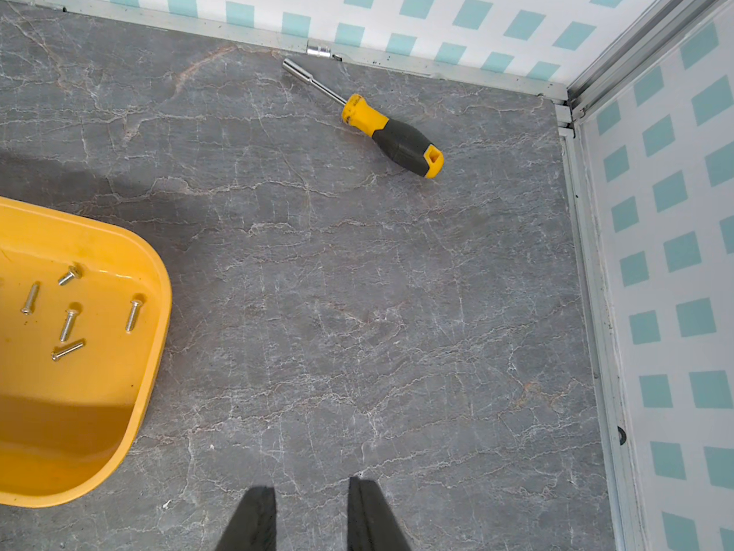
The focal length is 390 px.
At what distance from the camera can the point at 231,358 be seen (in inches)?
12.31

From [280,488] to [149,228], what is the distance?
0.233 m

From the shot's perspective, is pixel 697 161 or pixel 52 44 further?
pixel 697 161

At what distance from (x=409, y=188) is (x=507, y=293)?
13.9 cm

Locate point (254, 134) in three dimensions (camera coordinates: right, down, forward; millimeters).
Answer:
(-113, -129, 378)

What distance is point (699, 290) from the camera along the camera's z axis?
416 mm

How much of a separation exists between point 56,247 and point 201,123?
167 mm

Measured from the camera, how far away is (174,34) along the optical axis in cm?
38.1

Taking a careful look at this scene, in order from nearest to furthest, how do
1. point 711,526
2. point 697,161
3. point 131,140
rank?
1. point 131,140
2. point 711,526
3. point 697,161

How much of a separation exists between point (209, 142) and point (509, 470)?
0.393m

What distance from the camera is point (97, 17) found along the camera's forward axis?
0.362 metres

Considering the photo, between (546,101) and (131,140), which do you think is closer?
(131,140)

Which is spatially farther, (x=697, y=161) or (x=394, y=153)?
(x=697, y=161)

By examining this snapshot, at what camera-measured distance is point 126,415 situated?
273 mm

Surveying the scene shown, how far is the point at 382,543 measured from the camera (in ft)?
0.244

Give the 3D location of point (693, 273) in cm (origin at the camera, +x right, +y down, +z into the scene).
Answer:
(30.8, 0.0, 42.4)

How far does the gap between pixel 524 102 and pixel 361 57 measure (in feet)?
0.644

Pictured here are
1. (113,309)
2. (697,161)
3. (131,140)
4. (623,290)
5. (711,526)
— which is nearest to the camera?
(113,309)

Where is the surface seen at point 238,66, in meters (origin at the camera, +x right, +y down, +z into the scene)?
(-0.133, -0.199, 0.394)

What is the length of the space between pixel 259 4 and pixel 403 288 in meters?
0.322

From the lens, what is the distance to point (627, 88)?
1.701 ft

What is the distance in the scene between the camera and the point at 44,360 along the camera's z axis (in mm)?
265

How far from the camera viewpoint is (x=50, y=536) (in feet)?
0.784
